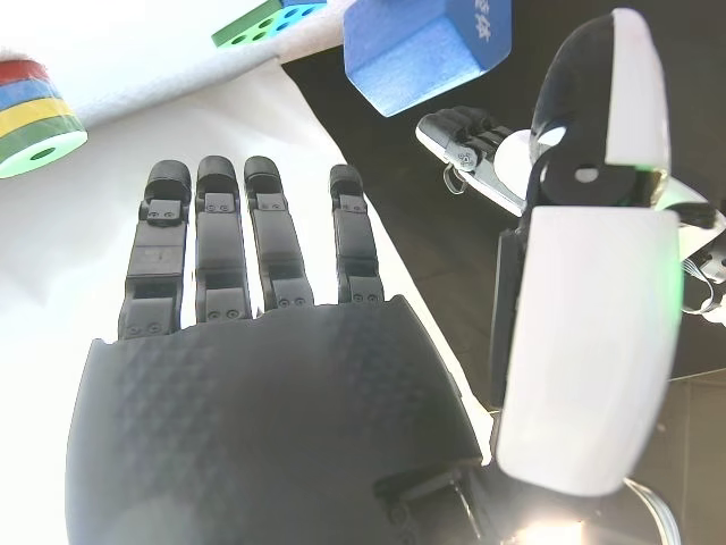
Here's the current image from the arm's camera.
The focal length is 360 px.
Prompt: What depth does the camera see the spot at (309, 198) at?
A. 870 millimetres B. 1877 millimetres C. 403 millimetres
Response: C.

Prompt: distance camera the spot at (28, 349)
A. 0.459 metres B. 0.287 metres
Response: B.

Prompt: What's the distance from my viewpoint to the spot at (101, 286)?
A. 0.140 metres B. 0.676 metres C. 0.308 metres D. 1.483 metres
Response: C.

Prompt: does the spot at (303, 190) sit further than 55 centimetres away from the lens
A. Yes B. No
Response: B.

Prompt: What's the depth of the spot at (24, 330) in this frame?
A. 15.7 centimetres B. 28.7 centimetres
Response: B.

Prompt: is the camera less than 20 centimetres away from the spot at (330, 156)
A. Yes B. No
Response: B.

